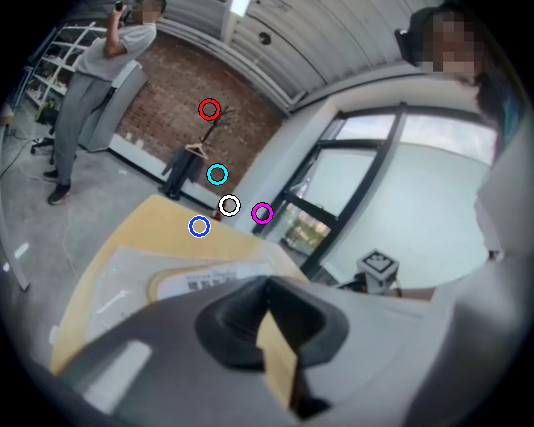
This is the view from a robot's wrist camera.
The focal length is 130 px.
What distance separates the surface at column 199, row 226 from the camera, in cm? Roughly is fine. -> 36 cm
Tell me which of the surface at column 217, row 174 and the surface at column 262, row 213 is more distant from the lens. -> the surface at column 217, row 174
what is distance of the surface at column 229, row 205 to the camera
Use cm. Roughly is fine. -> 217 cm
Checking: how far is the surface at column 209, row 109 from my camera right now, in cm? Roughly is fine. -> 171 cm
